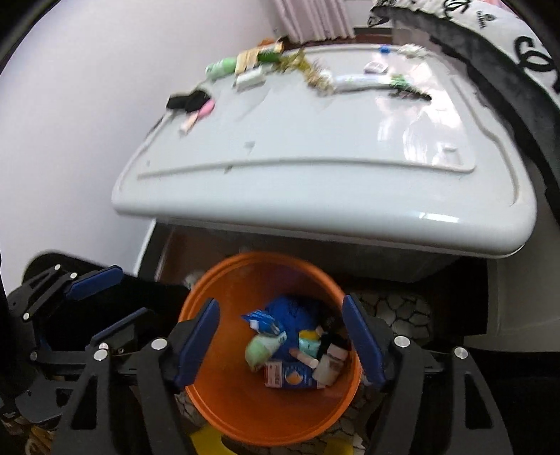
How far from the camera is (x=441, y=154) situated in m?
0.16

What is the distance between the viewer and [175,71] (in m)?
0.66

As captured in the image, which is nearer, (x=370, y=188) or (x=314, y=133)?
(x=370, y=188)

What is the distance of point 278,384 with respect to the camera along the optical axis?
1.086 ft

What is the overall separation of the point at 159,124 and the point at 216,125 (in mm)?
226

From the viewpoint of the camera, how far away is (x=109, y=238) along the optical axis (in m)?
0.53

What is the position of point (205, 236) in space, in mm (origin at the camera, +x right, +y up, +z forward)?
(-248, -27, 704)

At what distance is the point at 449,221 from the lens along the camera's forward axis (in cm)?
13.0

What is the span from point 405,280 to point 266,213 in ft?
1.14

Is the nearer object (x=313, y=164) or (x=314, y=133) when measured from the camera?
(x=313, y=164)

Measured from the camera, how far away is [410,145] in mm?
177

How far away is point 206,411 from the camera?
191mm

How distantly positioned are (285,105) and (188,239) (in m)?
0.59

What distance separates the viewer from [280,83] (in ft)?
1.08

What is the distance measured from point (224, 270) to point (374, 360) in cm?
24.0

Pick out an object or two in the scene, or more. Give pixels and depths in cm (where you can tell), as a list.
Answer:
- black pouch (186, 100): 37.0 cm
- white tube (361, 81): 24.0 cm
- white charger (249, 79): 34.4 cm
- orange bin (222, 400): 23.2 cm
- bed (522, 47)
- green bottle (220, 66): 41.2 cm

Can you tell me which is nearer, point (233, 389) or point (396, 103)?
point (396, 103)

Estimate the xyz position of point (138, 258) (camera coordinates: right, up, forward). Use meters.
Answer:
(-0.485, -0.096, 0.631)
